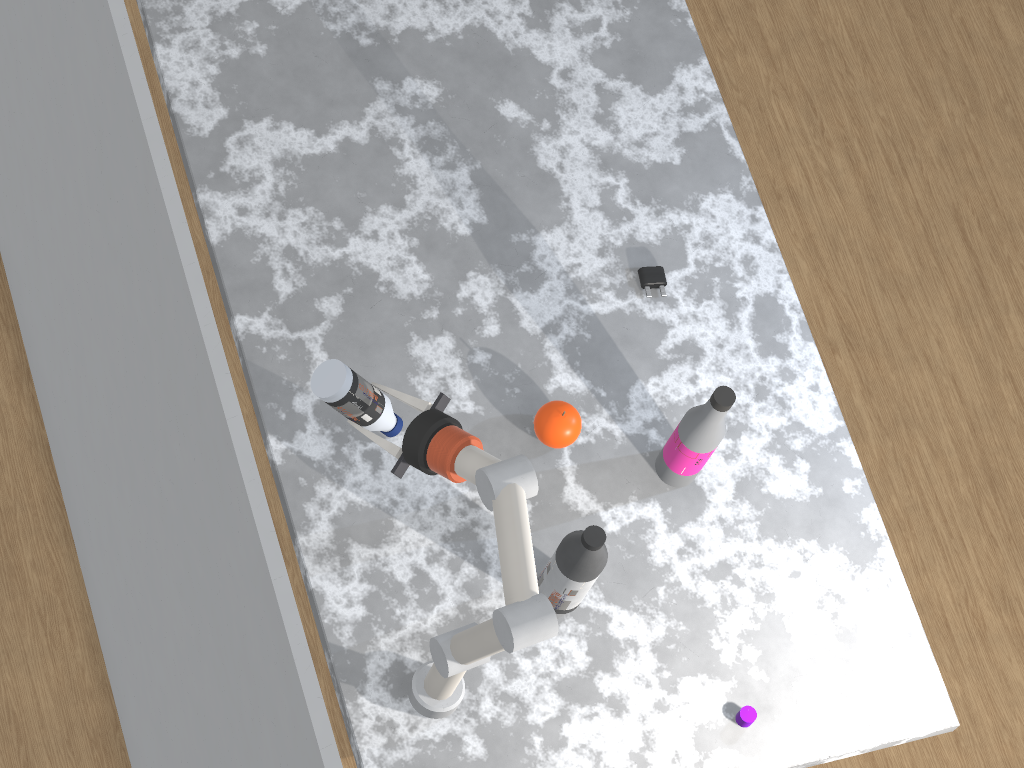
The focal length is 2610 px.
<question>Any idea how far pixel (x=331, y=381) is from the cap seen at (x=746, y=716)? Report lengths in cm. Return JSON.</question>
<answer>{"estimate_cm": 72}</answer>
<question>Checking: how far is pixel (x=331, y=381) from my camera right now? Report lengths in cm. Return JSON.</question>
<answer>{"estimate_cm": 322}</answer>
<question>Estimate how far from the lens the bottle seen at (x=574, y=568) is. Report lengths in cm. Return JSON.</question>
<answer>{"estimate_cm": 334}</answer>
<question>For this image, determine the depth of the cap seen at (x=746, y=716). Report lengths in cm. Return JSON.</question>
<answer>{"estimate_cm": 343}</answer>
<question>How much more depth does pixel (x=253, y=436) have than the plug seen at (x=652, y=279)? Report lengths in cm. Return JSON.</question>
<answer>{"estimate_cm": 74}</answer>
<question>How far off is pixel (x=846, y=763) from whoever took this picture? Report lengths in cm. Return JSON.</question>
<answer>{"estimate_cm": 442}</answer>
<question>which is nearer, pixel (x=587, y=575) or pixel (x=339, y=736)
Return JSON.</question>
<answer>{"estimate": "pixel (x=587, y=575)"}</answer>
